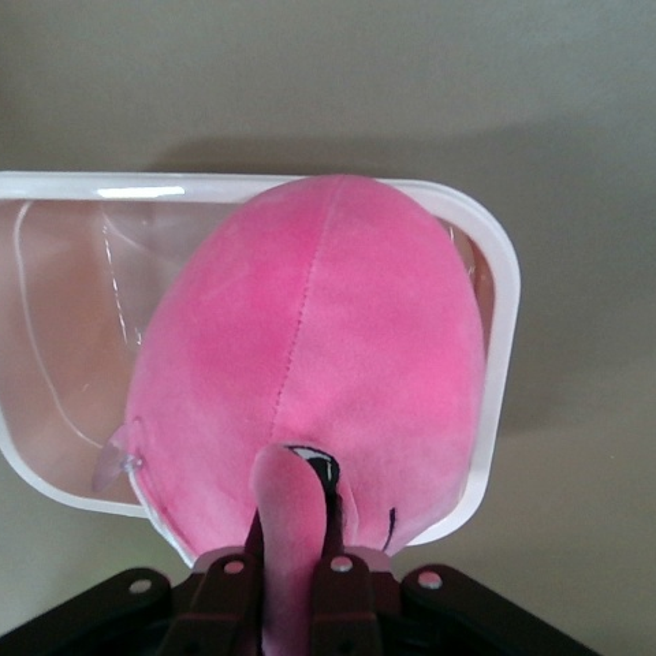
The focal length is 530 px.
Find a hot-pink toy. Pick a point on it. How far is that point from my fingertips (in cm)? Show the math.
Where the fingertips would meet: pixel (300, 522), depth ≈ 16.4 cm
Hot-pink toy: pixel (312, 347), depth ≈ 17.4 cm
Forward = object depth − fingertip depth = 17.4 − 16.4 = 1.0 cm
Right of the fingertips ≈ 0.3 cm
Down from the fingertips ≈ -5.4 cm
Straight-line distance = √(forward² + right² + down²) = √(1.0² + 0.3² + (-5.4)²) = 5.5 cm
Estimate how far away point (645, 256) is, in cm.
38.5
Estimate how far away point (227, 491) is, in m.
0.160
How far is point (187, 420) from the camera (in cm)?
17.7
